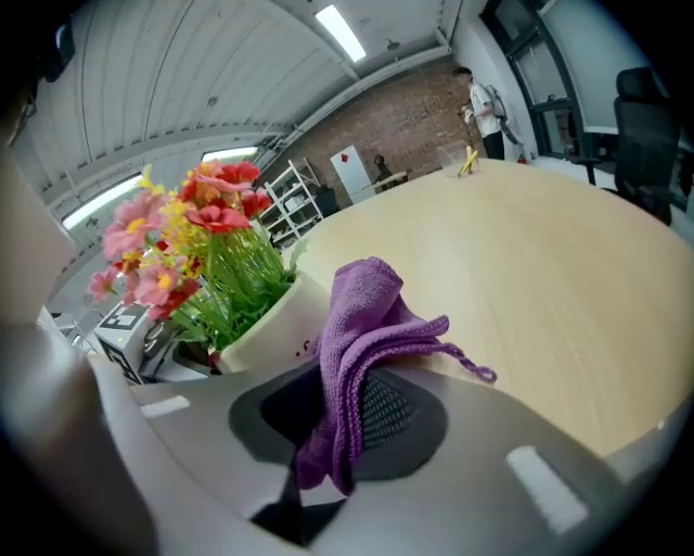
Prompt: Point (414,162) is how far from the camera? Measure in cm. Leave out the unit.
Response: 294.0

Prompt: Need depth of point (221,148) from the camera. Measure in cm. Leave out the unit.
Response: 244.9

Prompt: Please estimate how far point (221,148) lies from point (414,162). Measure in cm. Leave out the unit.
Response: 411.7

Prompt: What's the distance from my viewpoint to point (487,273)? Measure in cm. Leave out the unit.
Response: 14.3

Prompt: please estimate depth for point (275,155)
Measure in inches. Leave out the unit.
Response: 150.9

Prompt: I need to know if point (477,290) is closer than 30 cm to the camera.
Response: Yes

